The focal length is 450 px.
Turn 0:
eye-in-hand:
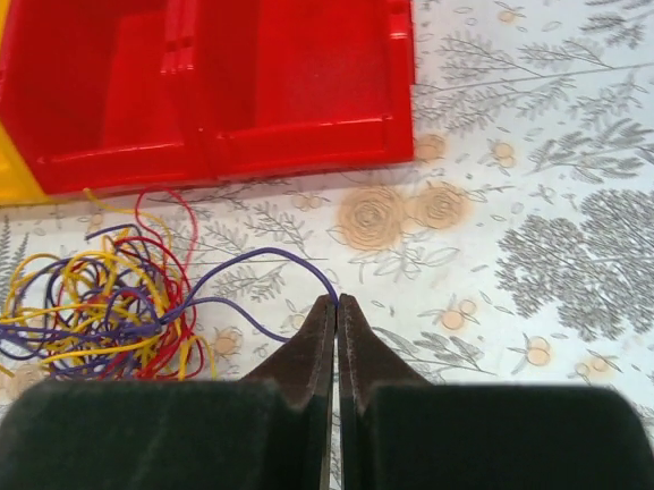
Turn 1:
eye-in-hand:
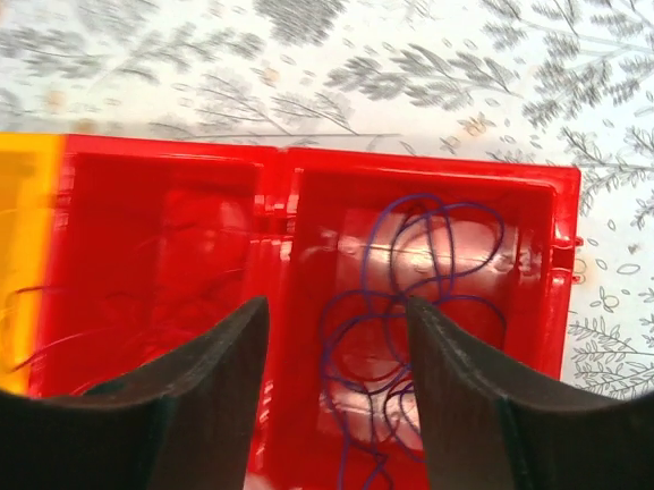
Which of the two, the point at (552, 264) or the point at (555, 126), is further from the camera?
the point at (555, 126)

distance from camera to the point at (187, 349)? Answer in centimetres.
9.7 cm

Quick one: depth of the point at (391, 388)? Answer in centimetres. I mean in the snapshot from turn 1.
24.8 cm

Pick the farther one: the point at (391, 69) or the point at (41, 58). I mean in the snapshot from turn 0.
the point at (41, 58)

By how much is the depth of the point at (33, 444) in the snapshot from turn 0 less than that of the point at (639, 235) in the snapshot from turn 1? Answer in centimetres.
19.1 cm

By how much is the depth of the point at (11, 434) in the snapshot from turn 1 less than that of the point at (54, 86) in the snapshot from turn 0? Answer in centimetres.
25.9 cm

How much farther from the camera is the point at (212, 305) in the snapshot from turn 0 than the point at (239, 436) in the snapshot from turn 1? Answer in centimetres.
17.3 cm

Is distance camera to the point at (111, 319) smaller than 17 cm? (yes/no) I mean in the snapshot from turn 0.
no

